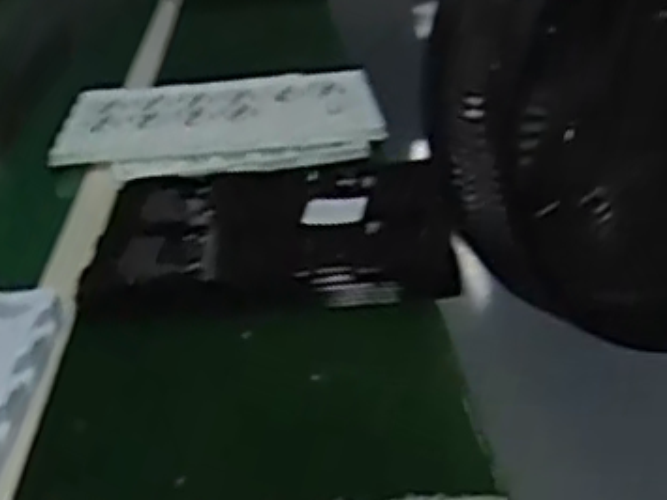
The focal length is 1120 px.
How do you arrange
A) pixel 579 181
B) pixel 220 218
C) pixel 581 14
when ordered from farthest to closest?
pixel 220 218, pixel 581 14, pixel 579 181

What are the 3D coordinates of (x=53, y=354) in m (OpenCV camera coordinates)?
(-0.209, 0.078, 0.824)

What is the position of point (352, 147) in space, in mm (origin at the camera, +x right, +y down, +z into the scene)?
(22, -119, 1297)

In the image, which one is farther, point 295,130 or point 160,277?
point 295,130

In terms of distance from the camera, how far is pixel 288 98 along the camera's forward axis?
1.435m

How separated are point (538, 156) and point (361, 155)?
0.678 m

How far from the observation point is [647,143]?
658 millimetres

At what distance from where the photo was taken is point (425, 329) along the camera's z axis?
913mm

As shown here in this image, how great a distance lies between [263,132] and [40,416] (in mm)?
628

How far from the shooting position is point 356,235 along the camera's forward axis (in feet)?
3.371

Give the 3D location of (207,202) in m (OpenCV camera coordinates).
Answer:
(-0.126, -0.048, 1.114)

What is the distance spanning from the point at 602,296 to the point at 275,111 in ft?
2.524

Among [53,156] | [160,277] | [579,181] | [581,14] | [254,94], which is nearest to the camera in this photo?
[579,181]

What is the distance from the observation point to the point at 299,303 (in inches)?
36.62

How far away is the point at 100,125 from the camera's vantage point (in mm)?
1331

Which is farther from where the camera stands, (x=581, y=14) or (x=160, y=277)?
(x=160, y=277)

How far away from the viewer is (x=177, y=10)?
7.686 feet

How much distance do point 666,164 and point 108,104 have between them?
0.859m

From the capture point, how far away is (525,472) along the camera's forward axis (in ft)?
3.676

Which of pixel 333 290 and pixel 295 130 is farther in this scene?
pixel 295 130

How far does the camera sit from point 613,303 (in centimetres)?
66.9

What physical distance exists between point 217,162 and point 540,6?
1.903 ft

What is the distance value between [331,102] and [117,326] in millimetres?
634
